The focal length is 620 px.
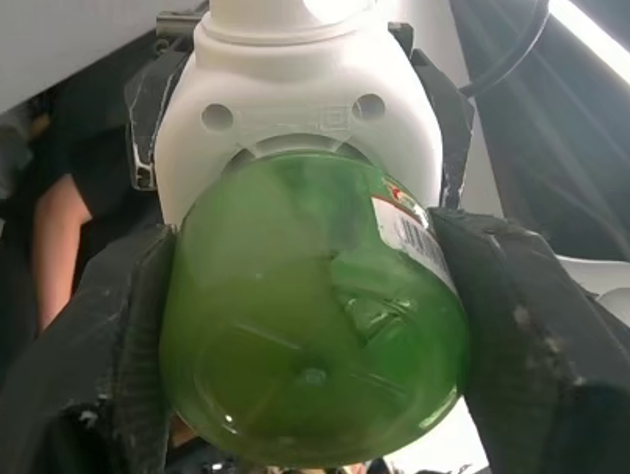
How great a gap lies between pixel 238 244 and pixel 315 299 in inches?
0.52

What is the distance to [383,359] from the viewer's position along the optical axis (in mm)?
74

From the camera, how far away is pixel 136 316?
0.070 metres

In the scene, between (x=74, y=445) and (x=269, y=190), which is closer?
(x=74, y=445)

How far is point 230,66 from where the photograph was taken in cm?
10.0

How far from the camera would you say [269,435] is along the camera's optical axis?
3.10 inches

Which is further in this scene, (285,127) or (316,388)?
(285,127)

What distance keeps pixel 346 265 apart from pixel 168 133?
0.160 ft

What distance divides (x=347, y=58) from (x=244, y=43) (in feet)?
0.056

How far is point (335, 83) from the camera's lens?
10.0cm

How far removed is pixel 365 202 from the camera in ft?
0.272

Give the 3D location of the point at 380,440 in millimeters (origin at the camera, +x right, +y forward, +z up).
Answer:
(8, 80, -25)

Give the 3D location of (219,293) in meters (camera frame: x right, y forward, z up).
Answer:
(-0.012, 0.073, -0.007)

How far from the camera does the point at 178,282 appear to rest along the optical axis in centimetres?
8.1

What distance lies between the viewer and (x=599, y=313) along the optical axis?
7.1 centimetres

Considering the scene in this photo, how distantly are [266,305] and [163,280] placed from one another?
19 millimetres

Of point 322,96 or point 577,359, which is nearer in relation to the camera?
point 577,359

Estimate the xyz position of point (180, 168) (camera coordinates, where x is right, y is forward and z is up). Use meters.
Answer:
(-0.024, 0.107, 0.012)

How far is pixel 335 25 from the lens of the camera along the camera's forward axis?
0.326ft

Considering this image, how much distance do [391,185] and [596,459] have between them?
0.141ft
